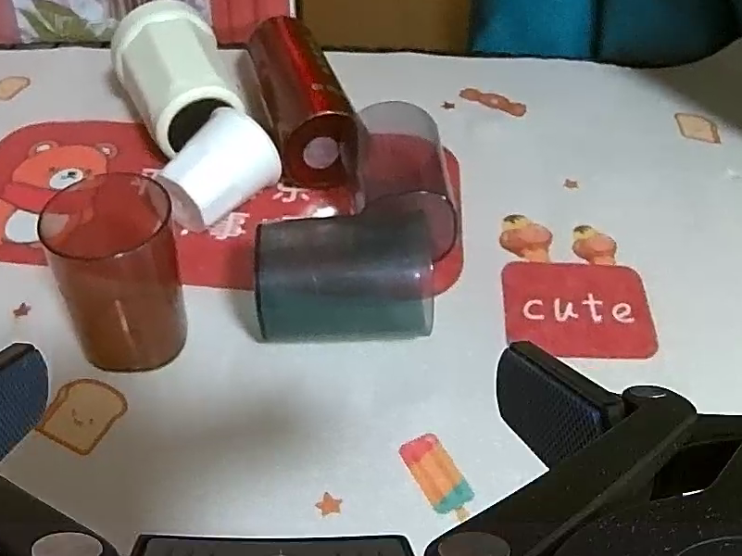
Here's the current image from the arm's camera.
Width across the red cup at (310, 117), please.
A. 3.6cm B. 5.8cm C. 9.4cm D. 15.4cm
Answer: B.
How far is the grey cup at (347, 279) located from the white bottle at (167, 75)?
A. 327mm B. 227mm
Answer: B.
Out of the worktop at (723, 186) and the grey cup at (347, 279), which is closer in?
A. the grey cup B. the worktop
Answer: A.
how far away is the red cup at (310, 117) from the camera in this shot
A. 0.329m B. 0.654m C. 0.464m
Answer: C.
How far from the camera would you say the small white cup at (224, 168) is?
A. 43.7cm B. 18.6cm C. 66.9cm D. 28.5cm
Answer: A.
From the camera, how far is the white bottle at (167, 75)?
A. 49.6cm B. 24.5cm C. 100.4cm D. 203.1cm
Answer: A.
